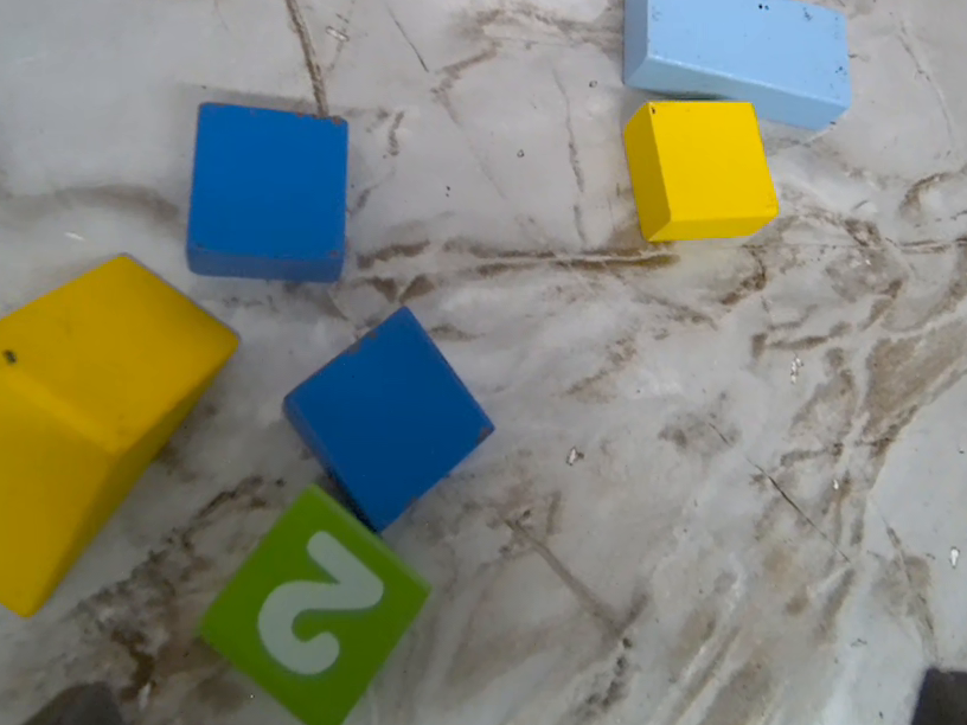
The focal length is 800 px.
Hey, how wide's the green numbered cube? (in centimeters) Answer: ~3.0 cm
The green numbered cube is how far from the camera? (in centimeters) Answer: ~14.2 cm
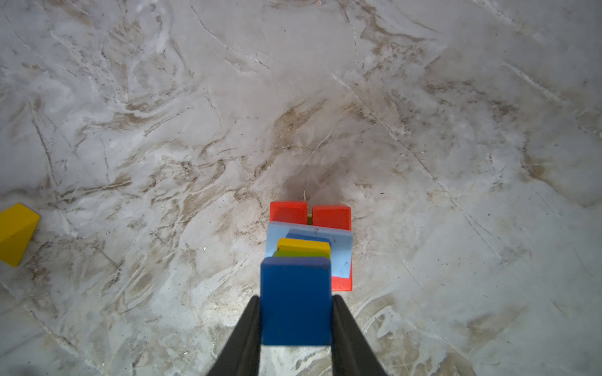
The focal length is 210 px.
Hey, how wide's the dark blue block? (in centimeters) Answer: ~3.0 cm
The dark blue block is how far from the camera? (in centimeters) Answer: ~8.7 cm
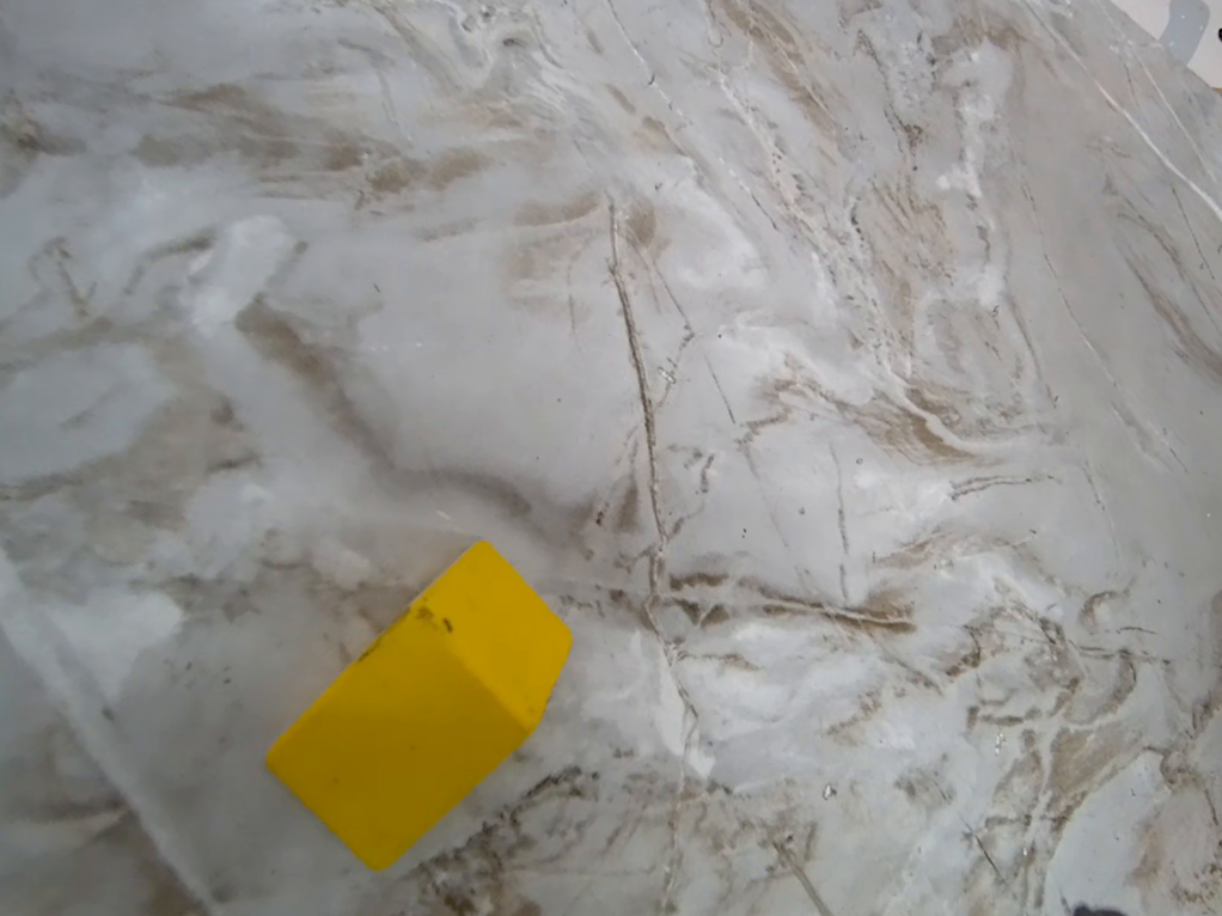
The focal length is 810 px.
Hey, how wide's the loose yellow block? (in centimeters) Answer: ~2.9 cm
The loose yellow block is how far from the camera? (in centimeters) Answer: ~14.1 cm
